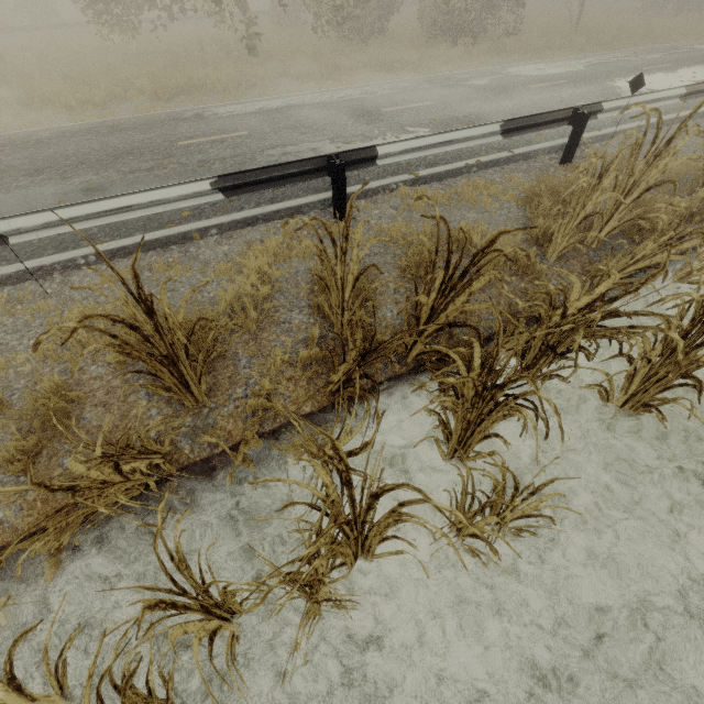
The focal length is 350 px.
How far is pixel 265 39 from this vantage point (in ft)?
58.6

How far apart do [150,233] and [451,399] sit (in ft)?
16.7

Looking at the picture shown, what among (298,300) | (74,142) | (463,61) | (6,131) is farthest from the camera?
(463,61)

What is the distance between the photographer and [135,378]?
141 inches

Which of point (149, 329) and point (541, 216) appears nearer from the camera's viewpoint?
point (149, 329)

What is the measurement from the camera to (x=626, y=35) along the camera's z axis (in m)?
19.2

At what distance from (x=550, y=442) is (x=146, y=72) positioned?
59.2 ft

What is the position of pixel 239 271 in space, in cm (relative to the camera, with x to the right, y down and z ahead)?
(-155, -111, 485)

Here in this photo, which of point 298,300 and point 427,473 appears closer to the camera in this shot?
point 427,473

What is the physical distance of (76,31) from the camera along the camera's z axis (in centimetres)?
2231

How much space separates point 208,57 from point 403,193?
15.2 m

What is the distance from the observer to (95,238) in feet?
17.0

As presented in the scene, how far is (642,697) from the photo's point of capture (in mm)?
2367

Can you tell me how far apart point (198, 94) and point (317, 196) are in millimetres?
9550

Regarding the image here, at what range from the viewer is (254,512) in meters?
3.12

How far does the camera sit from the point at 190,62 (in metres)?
14.7

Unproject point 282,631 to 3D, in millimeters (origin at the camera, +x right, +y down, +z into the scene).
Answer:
(-517, 2071, 2604)

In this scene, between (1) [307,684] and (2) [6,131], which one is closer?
(1) [307,684]

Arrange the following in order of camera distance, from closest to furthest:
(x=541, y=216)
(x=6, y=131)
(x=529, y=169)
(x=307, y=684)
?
(x=307, y=684), (x=541, y=216), (x=529, y=169), (x=6, y=131)

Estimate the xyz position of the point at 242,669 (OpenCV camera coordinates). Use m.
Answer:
(-0.77, 2.22, 2.46)

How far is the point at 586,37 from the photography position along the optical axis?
16.1 metres

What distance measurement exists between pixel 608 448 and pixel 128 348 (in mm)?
4415

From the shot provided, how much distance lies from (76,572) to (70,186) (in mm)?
6452
